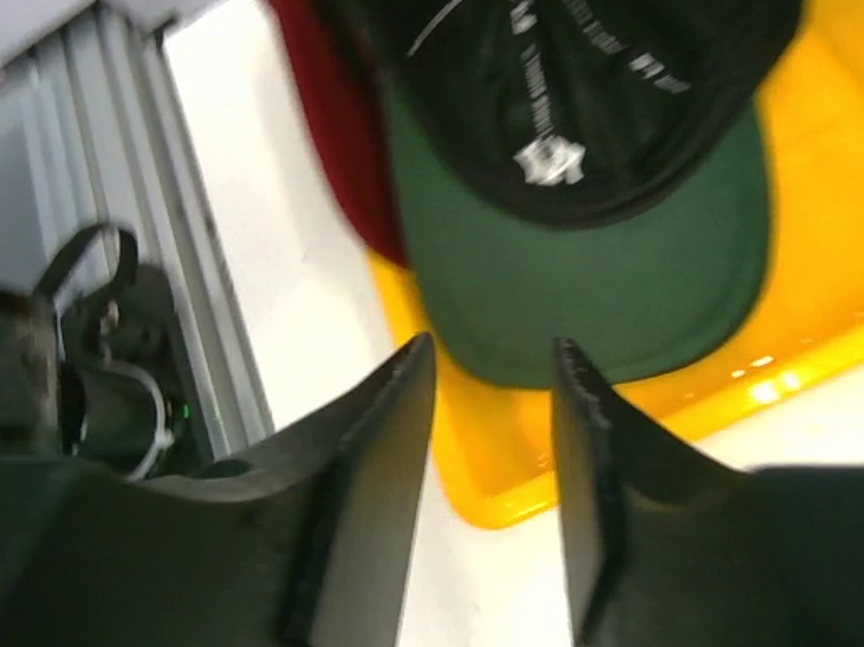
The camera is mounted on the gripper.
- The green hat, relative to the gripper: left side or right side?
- To reach the green hat, the hand has to go right.
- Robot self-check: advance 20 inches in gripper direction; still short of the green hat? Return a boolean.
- False
